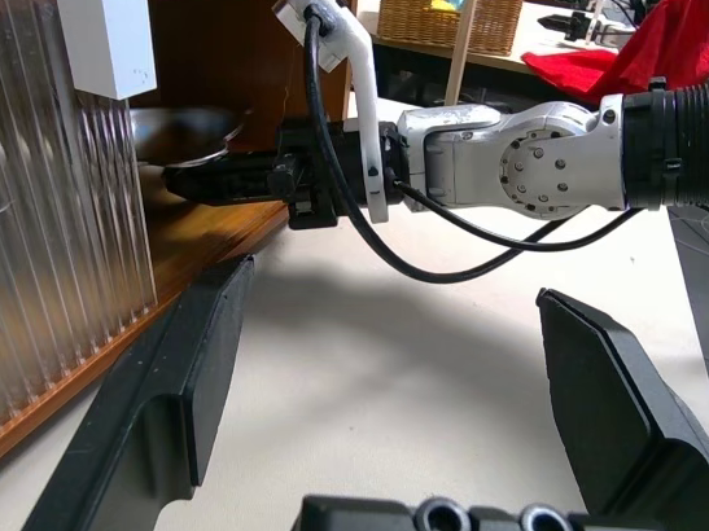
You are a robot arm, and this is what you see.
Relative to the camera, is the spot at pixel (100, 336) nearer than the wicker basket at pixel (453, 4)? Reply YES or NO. YES
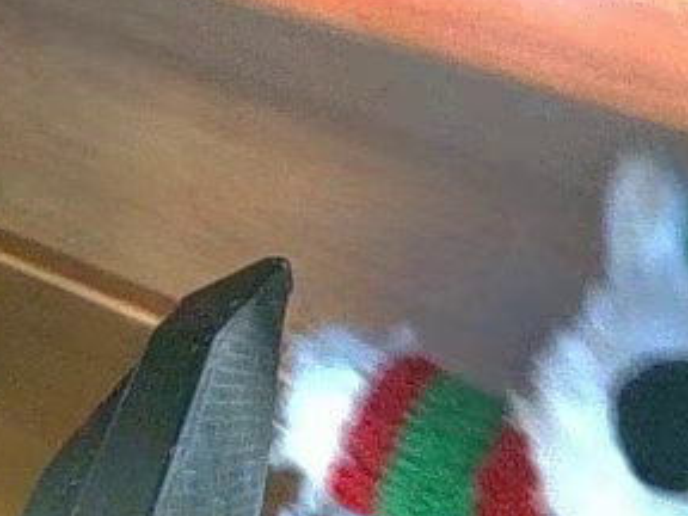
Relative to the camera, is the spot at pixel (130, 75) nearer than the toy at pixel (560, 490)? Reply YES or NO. NO
